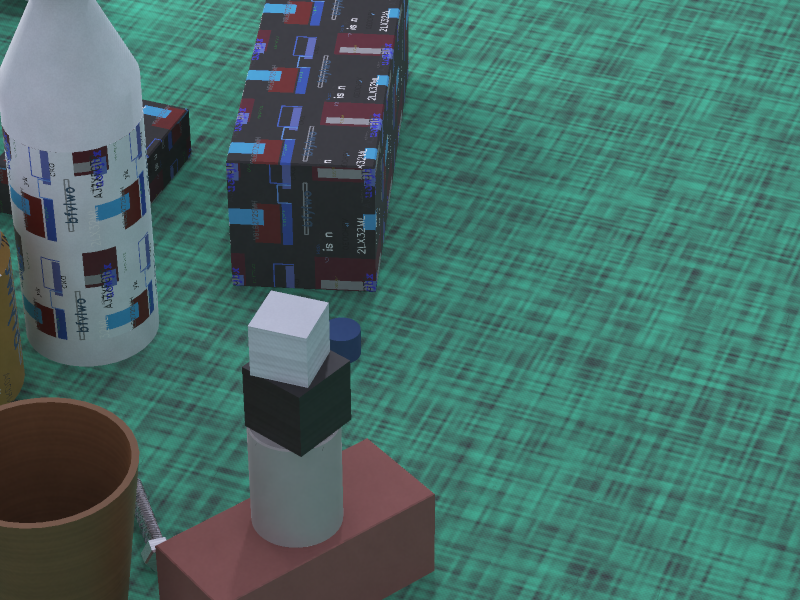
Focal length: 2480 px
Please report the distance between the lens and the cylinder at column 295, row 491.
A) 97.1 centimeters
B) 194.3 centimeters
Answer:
A
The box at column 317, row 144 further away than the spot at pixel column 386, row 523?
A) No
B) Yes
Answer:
B
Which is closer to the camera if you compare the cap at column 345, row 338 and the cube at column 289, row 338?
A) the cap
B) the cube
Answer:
B
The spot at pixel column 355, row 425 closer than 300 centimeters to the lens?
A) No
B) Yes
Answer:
B
